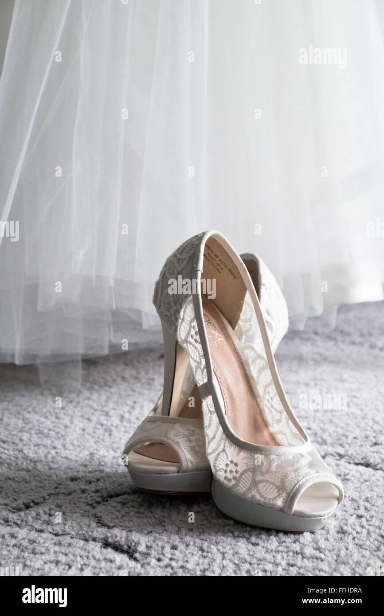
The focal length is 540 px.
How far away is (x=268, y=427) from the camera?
2.44 ft

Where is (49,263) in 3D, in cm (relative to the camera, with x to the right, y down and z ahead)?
(-24, -7, 92)

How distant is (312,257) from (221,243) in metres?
0.34

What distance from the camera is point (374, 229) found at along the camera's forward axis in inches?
41.7

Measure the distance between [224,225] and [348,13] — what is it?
46 centimetres

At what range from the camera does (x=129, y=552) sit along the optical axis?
0.57 meters

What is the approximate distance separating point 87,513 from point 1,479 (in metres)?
0.17

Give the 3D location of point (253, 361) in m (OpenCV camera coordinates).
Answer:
(0.09, 0.08, 0.79)

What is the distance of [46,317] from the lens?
3.25 feet

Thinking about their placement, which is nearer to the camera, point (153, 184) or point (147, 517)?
point (147, 517)

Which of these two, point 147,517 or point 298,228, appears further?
point 298,228

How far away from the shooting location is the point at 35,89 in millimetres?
902

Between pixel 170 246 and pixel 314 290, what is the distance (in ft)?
0.99

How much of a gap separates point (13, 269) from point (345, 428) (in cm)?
63

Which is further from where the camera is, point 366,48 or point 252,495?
point 366,48

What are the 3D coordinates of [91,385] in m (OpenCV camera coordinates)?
(-0.21, 0.16, 1.14)

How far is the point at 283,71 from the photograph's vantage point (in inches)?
39.2

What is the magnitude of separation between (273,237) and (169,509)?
546mm

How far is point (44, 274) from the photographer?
926 millimetres

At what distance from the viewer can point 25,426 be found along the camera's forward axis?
0.94 metres

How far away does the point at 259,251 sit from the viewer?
1.02 m
